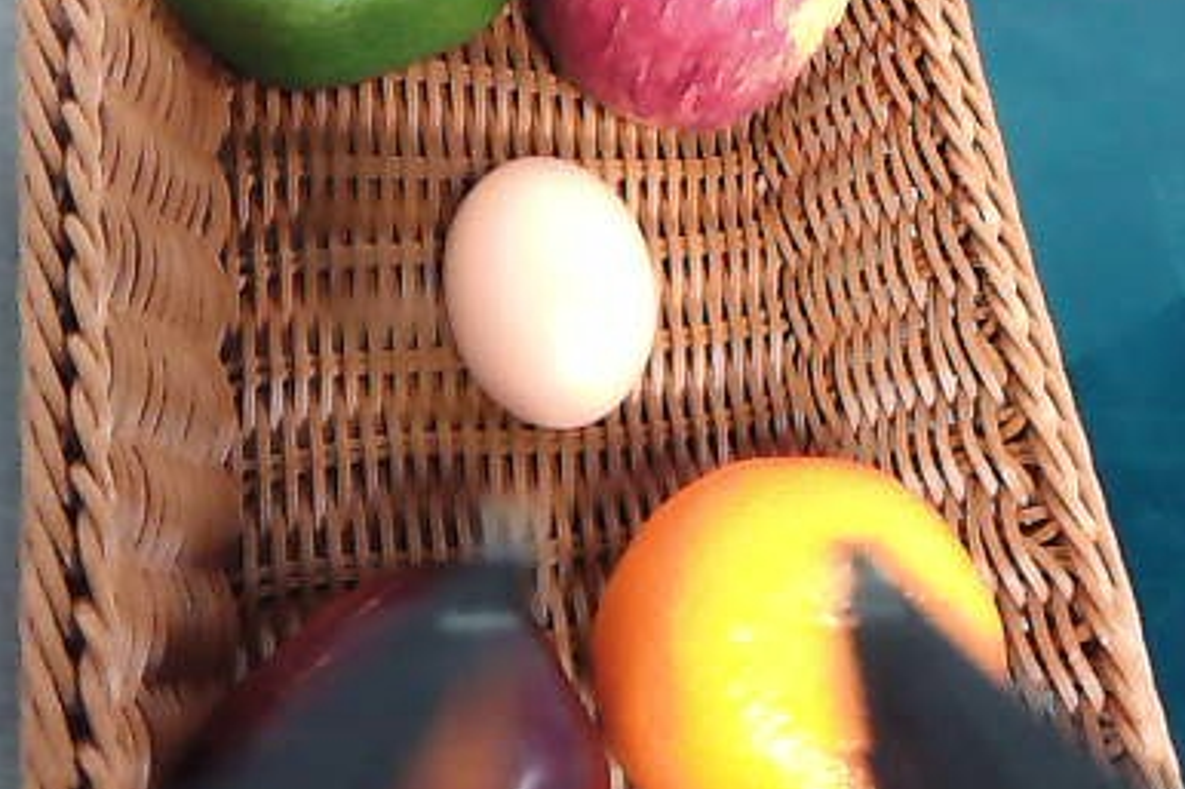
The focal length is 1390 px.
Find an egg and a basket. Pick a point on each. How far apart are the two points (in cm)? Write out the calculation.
Egg: pixel (547, 265), depth ≈ 28.0 cm
Basket: pixel (262, 431), depth ≈ 28.5 cm
Offset in the image plane ≈ 6.8 cm
Depth offset = 28.5 − 28.0 = 0.5 cm
Total distance = √(offset in the image plane² + depth offset²) = √(6.8² + 0.5²) = 6.8 cm
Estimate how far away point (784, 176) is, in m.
0.35
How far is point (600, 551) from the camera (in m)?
0.30
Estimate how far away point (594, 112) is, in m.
0.34
